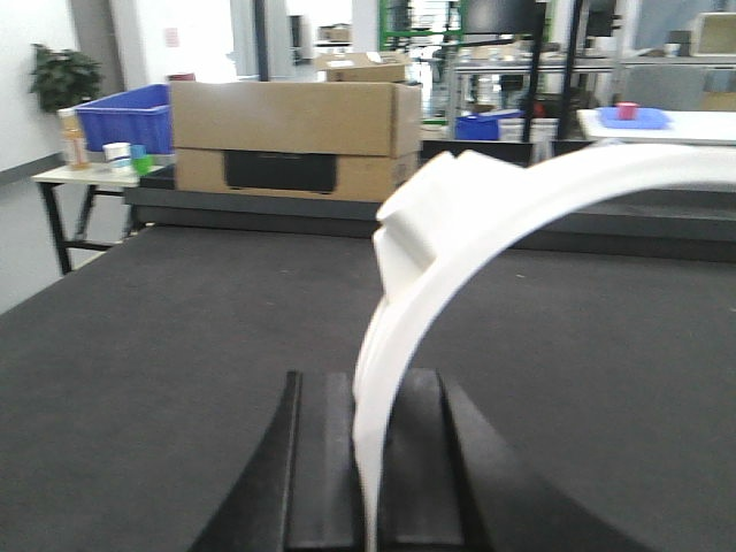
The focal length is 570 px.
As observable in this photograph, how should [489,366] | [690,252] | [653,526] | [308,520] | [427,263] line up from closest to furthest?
[308,520] → [427,263] → [653,526] → [489,366] → [690,252]

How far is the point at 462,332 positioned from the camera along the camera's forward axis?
0.798 metres

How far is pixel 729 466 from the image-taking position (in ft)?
1.813

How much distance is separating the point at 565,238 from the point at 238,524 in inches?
41.28

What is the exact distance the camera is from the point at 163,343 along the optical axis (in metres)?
0.784

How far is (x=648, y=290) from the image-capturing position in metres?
0.910

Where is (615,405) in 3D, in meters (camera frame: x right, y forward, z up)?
(0.280, 0.646, -0.164)

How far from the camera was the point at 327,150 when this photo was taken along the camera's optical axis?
1.099 metres

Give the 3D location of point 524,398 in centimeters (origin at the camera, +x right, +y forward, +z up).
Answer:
(18.2, 66.2, -16.0)

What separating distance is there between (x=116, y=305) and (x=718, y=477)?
0.810m

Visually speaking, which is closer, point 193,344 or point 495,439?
point 495,439

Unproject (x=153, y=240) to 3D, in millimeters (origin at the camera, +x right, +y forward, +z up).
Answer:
(-423, 1128, 38)

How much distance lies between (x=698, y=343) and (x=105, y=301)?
0.864 metres

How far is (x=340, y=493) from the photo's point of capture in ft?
0.255

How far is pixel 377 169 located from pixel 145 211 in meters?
0.509

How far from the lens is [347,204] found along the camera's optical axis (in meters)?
1.107

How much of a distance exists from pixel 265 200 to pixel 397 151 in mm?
282

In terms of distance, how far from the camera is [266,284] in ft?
3.107

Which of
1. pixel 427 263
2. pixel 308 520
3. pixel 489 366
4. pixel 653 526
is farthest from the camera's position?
pixel 489 366

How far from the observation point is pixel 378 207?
1.107m

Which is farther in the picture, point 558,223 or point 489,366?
point 558,223

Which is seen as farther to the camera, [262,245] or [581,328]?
[262,245]

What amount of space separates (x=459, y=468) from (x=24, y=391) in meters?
0.747
